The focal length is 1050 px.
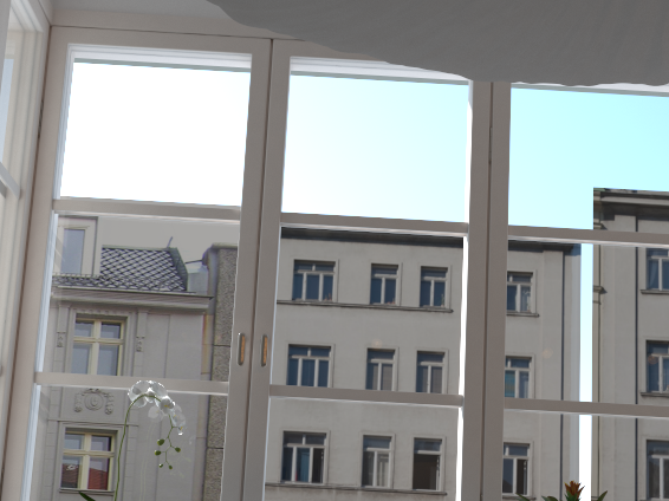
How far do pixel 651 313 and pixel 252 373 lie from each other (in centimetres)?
5222

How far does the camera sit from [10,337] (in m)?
2.99

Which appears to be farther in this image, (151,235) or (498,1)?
(151,235)

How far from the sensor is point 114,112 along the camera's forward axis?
30827 millimetres

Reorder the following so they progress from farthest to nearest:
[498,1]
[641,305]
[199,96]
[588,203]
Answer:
1. [641,305]
2. [199,96]
3. [588,203]
4. [498,1]

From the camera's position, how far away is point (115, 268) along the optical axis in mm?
61751

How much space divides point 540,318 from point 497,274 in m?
54.9

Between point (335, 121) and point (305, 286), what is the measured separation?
31.6m

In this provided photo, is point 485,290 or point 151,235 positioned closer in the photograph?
point 485,290

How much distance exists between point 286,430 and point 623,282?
20.3m

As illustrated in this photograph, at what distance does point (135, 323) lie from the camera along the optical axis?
61.0 metres

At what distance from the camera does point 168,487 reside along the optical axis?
58380 mm

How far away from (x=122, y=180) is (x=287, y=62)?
28.1 m

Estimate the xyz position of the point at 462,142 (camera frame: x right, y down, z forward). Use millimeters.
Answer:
(3480, -2894, 28993)

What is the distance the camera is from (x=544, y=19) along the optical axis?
1156 mm

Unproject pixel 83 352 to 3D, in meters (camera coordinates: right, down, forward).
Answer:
(-14.71, 5.98, 60.87)

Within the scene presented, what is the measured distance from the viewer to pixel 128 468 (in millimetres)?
58914

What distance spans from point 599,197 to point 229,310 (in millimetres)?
21438

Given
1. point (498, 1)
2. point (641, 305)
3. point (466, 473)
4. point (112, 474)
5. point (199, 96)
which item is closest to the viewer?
point (498, 1)

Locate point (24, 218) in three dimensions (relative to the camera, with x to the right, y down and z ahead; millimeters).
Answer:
(-913, -93, 3105)

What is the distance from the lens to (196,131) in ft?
101

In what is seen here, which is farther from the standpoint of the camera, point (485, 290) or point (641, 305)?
point (641, 305)

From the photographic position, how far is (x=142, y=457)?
5903cm
